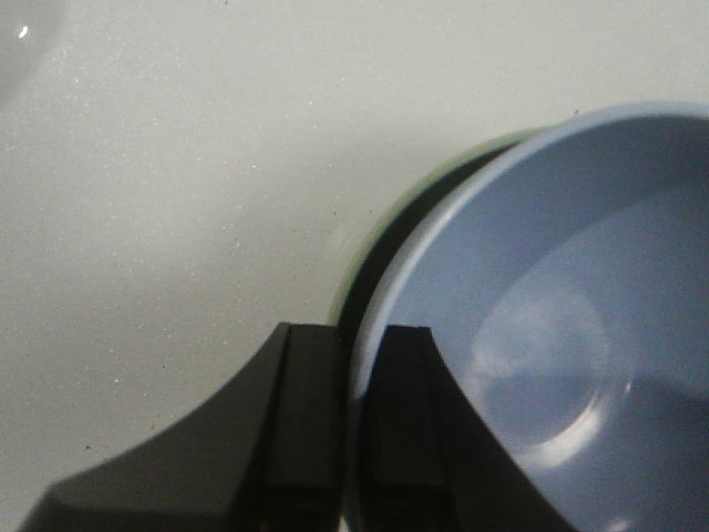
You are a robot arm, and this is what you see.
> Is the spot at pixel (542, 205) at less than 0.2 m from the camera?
yes
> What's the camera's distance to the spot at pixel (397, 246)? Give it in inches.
7.5
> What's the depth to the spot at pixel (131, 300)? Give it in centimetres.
18.7
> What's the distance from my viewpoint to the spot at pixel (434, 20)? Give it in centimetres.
19.6
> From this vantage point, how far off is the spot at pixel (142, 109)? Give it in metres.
0.186
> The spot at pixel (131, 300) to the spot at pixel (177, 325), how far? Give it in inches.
0.7
